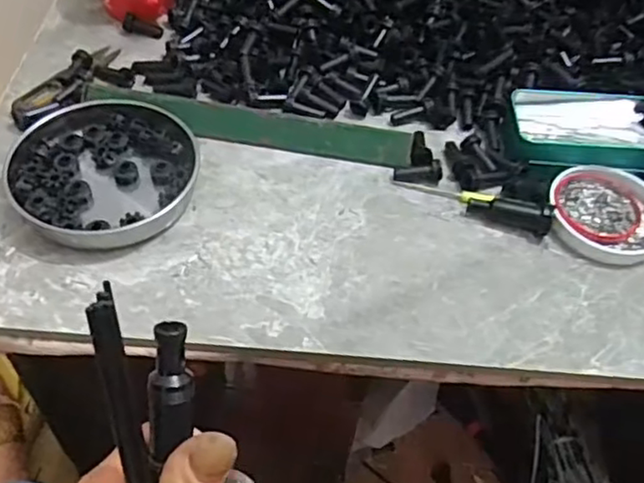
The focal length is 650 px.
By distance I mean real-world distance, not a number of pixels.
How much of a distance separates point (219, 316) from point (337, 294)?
0.277 ft

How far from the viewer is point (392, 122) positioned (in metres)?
0.583

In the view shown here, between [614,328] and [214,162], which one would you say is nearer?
[614,328]

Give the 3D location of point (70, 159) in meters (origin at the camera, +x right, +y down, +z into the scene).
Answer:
(-0.202, -0.066, 0.515)

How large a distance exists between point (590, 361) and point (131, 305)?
31.2 cm

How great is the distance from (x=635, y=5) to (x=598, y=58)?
0.091 m

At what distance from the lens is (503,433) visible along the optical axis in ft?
4.101

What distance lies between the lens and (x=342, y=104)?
1.919 feet

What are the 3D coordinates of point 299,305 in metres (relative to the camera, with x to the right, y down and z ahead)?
(-0.016, 0.044, 0.450)

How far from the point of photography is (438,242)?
497mm

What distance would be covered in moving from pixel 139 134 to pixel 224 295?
16.7cm

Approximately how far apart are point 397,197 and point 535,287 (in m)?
0.126

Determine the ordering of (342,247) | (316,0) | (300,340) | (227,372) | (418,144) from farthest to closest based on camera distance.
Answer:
(227,372)
(316,0)
(418,144)
(342,247)
(300,340)

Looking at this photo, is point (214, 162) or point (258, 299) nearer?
point (258, 299)

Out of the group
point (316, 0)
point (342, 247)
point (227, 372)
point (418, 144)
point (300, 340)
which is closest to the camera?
point (300, 340)

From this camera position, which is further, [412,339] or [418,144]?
[418,144]

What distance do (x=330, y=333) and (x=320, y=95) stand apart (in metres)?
0.245

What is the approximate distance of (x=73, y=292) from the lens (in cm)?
44.4

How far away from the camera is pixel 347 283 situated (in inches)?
18.31

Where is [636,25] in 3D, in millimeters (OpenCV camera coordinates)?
(307, -211, 646)

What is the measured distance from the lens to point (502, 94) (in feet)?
1.934

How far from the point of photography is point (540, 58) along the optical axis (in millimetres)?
610

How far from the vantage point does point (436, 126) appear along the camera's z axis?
577mm
